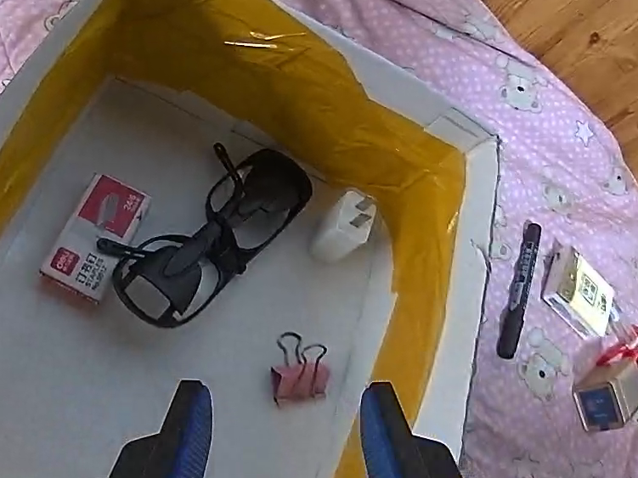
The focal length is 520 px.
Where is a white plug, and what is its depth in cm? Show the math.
Position in the image: (341, 226)
Opposite edges: (328, 262), (363, 193)
Size in pixels = sqrt((363 - 328)**2 + (262 - 193)**2) = 77 px
Actual size ~ 5.0 cm
Depth = focal length * actual size / size in pixels = 520 * 5.0 / 77 = 33.8 cm
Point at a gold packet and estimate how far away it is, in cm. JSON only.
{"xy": [582, 291], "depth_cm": 41.3}
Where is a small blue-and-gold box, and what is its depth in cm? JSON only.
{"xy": [609, 397], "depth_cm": 37.2}
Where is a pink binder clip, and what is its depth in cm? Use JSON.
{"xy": [303, 374], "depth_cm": 30.6}
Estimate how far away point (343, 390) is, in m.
0.32
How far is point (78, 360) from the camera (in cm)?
26.4
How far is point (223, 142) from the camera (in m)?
0.34
